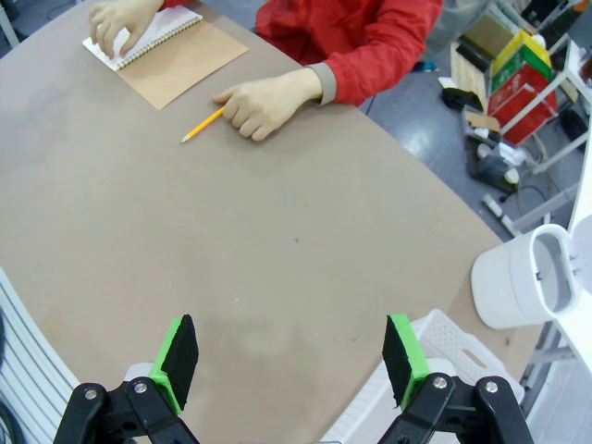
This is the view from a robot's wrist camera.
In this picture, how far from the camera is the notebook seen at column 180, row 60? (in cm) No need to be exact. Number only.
52
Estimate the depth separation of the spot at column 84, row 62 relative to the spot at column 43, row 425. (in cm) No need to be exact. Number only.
19
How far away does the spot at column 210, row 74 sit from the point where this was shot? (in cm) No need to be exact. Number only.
52
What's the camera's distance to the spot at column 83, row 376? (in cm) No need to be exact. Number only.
34
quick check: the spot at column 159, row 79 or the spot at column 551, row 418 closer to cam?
spot at column 159, row 79
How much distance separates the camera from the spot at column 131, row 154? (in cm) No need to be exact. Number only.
45
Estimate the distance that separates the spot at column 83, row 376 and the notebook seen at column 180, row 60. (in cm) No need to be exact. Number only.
52
